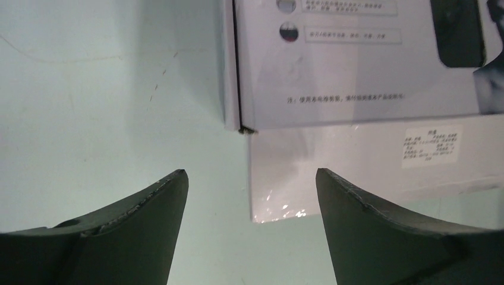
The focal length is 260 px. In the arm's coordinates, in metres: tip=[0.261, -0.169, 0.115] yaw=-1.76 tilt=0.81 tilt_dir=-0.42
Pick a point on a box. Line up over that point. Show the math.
Box: pixel (349, 62)
Where the gripper would land: (248, 173)
Gap right in the image ~ 0.070 m
Gap up in the image ~ 0.069 m
Image right, in the arm's axes = (cos(yaw), sin(yaw)) = (cos(-1.76), sin(-1.76)) = (-0.188, -0.982)
Image up, in the arm's axes = (-sin(yaw), cos(yaw)) = (0.982, -0.188)
Move = gap right * image right + gap up * image up = 0.070 * (-0.188, -0.982) + 0.069 * (0.982, -0.188) = (0.055, -0.082) m
New position = tip + move = (0.261, -0.169) + (0.055, -0.082) = (0.316, -0.251) m
Distance to move = sqrt(0.055**2 + (-0.082)**2) = 0.099 m
Lined up before the move (within 0.02 m)? 0.099 >= 0.02, so no
